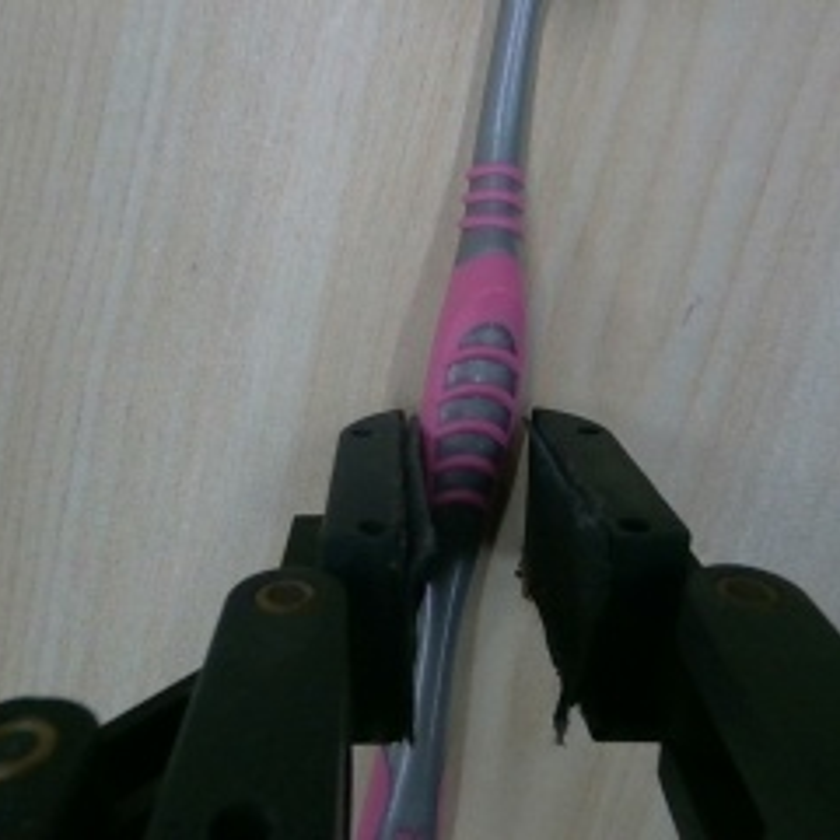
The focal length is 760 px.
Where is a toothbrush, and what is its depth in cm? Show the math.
Location: (477, 351)
Opposite edges: (422, 415), (515, 430)
Size in pixels = sqrt((515 - 422)^2 + (430 - 415)^2) = 94 px
True size: about 1.1 cm
Distance = focal length * true size / size in pixels = 760 * 1.1 / 94 = 8.9 cm
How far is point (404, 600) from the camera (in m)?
0.070
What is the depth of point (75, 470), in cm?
11.3
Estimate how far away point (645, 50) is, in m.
0.104
